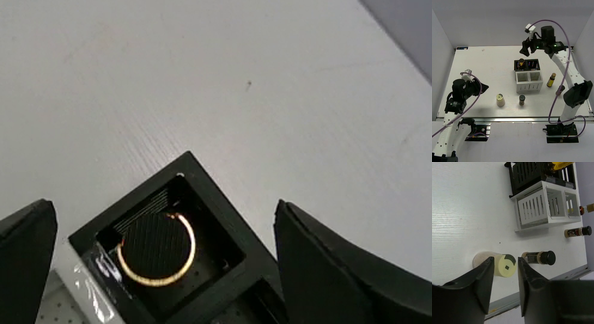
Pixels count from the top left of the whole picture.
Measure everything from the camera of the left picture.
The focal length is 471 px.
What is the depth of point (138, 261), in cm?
25.9
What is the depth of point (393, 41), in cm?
52.6
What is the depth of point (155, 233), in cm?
26.3
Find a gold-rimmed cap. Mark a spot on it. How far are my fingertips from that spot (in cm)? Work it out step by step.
Where the fingertips would meet: at (164, 212), depth ≈ 14.9 cm
Gold-rimmed cap: at (158, 248), depth ≈ 26.1 cm
Ahead = object depth - fingertip depth = 26.1 - 14.9 = 11.2 cm
Right of the fingertips ≈ -0.8 cm
Down from the fingertips ≈ 3.3 cm
Straight-line distance = √(ahead² + right² + down²) = √(11.2² + (-0.8)² + 3.3²) = 11.7 cm
